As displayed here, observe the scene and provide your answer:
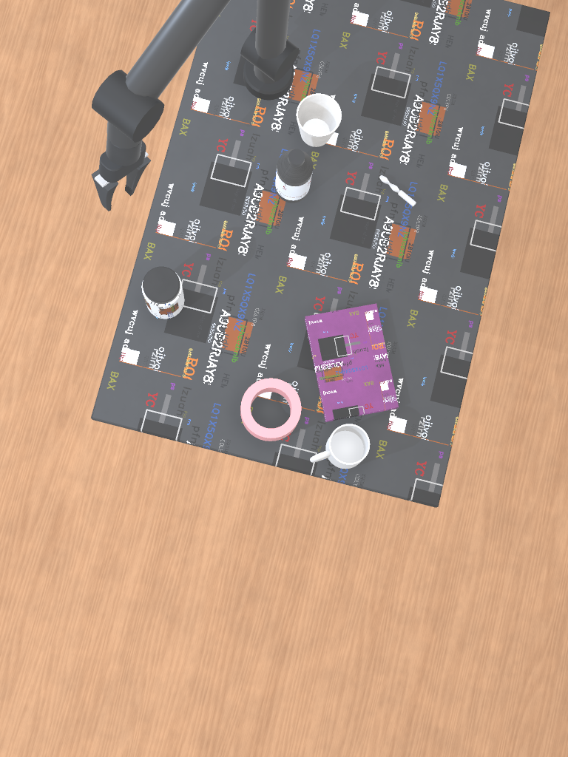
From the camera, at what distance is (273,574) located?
2915 mm

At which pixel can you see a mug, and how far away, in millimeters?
(345, 446), 2153 millimeters

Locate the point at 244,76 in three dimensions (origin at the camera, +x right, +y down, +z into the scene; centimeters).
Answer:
(-7.7, -58.9, 224.2)

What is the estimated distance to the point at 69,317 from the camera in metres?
3.01

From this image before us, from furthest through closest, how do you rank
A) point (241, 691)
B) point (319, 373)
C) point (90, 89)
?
1. point (90, 89)
2. point (241, 691)
3. point (319, 373)

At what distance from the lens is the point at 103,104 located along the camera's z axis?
173.7 centimetres

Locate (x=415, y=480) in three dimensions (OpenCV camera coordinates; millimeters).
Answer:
(246, 190, 2151)

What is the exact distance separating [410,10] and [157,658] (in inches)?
64.70

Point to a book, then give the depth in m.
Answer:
(350, 362), 2.165 m

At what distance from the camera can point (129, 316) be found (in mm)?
2182

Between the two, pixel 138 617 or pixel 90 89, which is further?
pixel 90 89

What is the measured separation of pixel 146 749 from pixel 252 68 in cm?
165.2

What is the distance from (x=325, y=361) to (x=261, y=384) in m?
0.13

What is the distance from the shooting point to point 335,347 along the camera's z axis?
2169mm

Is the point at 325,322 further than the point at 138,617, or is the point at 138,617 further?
the point at 138,617

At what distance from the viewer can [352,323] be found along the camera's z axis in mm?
2178

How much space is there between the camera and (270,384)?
2122mm

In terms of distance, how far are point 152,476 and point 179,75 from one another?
1.10 meters

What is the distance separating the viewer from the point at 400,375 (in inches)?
86.00
